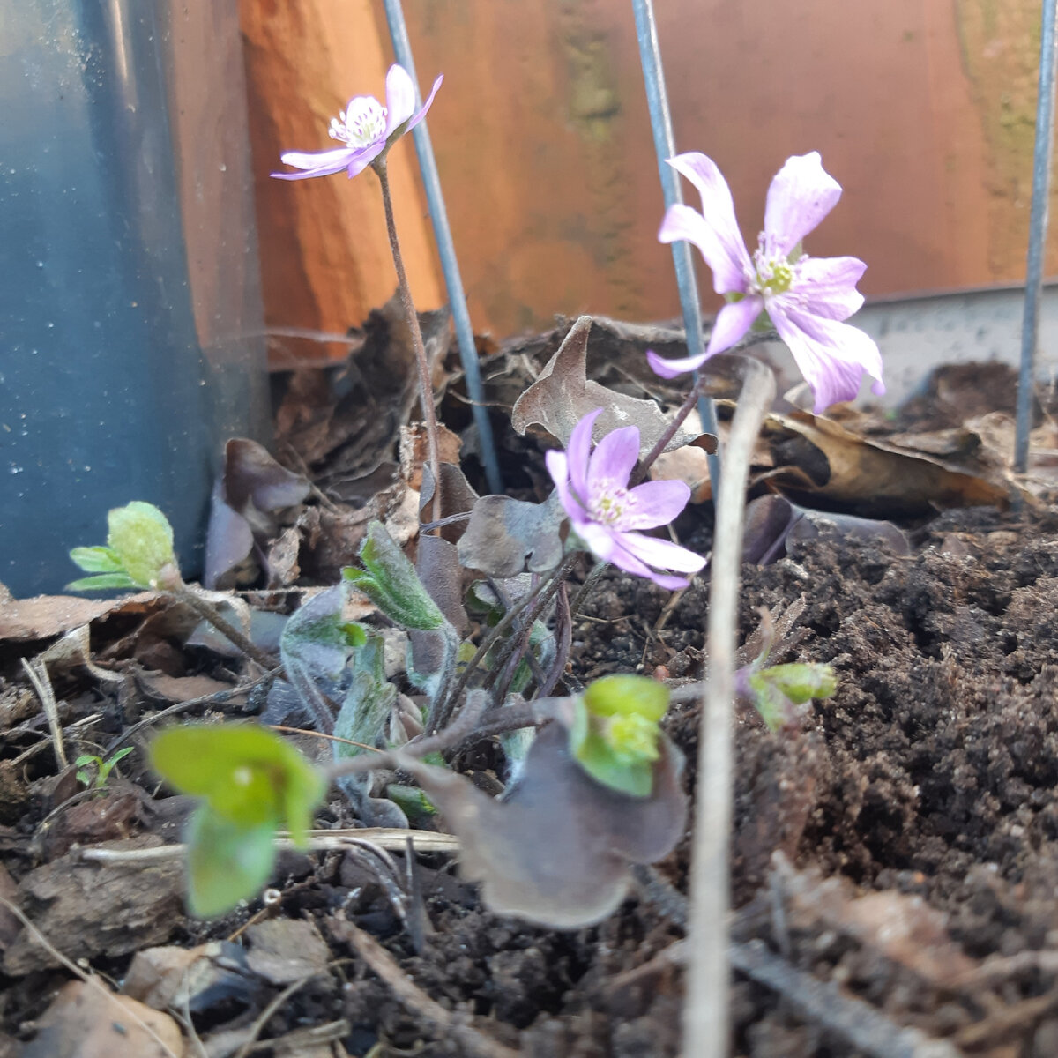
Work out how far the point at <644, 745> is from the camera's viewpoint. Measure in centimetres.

12.8 cm.

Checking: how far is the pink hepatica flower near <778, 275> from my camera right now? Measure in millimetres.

146 mm.

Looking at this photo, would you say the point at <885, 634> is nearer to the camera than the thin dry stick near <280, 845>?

No.

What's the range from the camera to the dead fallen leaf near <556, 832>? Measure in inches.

5.1 in.

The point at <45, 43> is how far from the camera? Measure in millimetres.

205 mm.

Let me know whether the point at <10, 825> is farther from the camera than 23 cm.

No.

